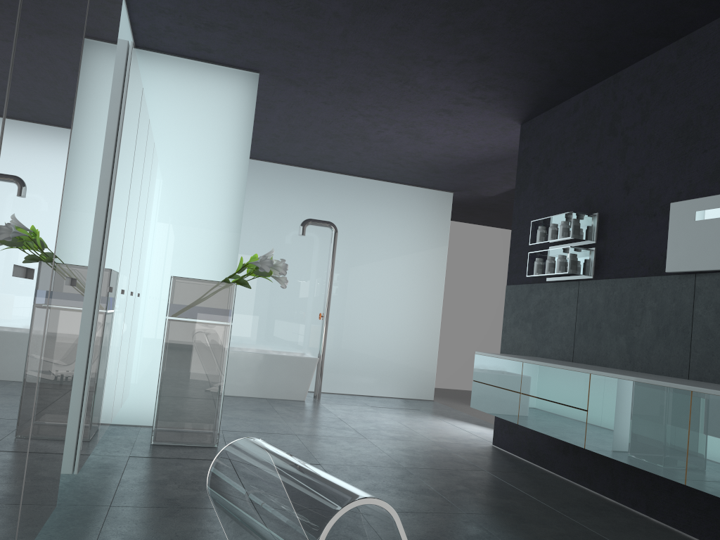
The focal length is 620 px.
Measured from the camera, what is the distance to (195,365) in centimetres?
559

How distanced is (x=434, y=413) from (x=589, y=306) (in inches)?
165

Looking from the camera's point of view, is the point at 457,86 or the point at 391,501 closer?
the point at 391,501

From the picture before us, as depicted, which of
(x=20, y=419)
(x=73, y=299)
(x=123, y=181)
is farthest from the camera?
(x=123, y=181)

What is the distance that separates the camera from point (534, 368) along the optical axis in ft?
16.9

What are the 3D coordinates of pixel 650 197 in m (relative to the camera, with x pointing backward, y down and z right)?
(-5.14, -0.71, 2.40)

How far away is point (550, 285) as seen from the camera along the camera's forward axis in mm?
6383

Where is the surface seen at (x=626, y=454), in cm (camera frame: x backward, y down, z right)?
(-400, 110, 171)

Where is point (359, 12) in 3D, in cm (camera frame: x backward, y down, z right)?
(-513, -223, 0)

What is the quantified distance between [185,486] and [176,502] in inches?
14.2

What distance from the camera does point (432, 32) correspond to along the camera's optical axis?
5354 mm

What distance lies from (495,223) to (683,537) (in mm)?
10307

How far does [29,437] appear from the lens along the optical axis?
6.45ft

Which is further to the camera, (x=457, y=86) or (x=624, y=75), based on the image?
(x=457, y=86)

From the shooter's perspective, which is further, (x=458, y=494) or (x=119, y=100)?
(x=458, y=494)

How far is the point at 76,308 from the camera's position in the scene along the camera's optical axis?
2.51m

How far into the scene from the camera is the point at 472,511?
443cm

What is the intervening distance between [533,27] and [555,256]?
2293mm

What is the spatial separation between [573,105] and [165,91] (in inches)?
165

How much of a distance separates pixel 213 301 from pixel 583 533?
11.6ft

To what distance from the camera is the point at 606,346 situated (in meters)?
5.43

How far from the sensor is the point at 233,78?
21.5 ft

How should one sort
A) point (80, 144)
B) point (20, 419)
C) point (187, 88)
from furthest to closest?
point (187, 88)
point (80, 144)
point (20, 419)
